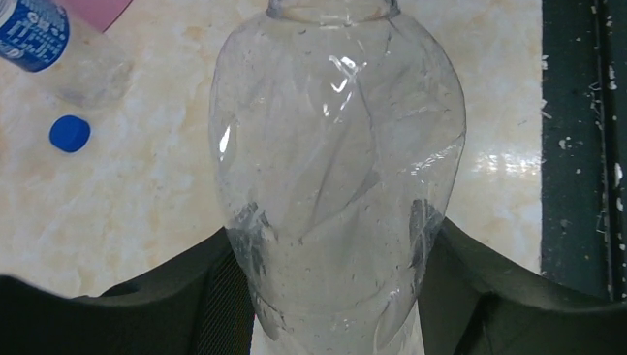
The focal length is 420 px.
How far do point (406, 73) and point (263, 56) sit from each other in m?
0.030

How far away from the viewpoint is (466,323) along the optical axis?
8.9 centimetres

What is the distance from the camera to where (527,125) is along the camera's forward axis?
257 mm

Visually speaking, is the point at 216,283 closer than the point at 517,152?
Yes

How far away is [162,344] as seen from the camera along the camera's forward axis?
59mm

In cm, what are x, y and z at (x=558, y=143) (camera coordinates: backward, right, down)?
(-26.1, 16.0, -2.2)

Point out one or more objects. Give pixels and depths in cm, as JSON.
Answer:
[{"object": "bottle", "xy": [338, 117], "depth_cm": 8.2}]

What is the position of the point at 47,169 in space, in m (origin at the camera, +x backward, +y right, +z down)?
(-0.362, -0.221, -0.007)

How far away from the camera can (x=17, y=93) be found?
0.402 meters

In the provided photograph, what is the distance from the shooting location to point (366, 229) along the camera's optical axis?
0.093 m

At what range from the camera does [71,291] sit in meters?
0.319

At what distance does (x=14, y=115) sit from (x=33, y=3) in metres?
0.156

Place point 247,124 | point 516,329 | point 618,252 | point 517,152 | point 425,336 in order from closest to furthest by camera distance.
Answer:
point 516,329 < point 247,124 < point 425,336 < point 618,252 < point 517,152

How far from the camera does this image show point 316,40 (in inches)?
3.09

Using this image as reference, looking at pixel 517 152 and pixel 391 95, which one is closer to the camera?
pixel 391 95

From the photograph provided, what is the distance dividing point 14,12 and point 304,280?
0.926 ft

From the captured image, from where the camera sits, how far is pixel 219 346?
0.292 feet
